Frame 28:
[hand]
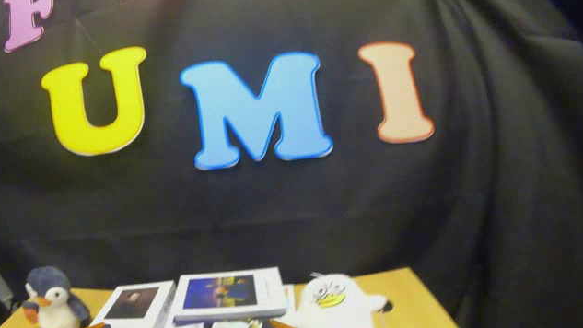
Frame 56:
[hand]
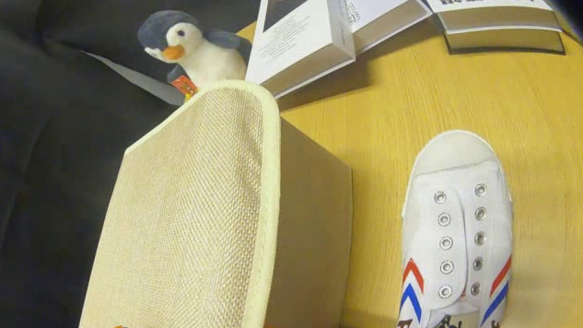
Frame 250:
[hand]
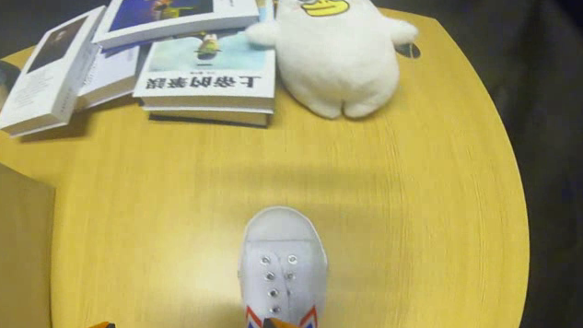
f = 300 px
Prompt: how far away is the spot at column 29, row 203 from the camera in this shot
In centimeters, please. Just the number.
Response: 26.5

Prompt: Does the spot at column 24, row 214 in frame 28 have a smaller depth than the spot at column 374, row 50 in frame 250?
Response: No

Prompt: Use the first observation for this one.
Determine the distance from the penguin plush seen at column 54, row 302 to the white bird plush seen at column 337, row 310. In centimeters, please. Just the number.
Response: 55.4

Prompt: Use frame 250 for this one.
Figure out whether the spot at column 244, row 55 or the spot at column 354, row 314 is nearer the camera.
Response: spot at column 354, row 314

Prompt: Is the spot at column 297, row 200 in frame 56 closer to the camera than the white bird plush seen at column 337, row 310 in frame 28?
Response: Yes

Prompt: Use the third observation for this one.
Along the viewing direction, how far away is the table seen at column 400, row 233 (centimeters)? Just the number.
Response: 32.6

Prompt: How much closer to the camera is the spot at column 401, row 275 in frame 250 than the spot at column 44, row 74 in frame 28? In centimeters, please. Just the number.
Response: 31.7

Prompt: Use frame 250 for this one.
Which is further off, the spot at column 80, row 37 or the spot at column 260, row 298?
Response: spot at column 80, row 37

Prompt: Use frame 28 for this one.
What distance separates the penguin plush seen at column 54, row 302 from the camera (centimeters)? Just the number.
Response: 40.2

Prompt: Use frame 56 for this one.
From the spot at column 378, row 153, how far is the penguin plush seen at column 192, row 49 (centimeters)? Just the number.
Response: 31.9

